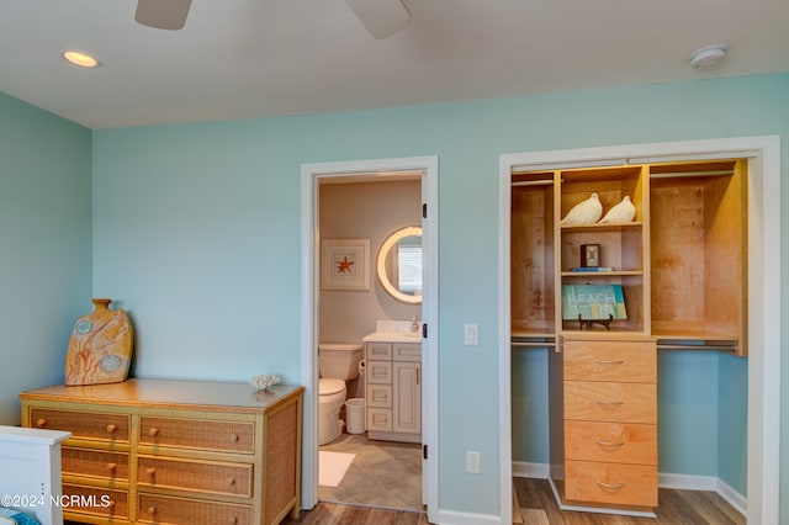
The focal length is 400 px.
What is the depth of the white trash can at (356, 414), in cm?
358.0
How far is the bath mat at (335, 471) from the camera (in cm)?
292.6
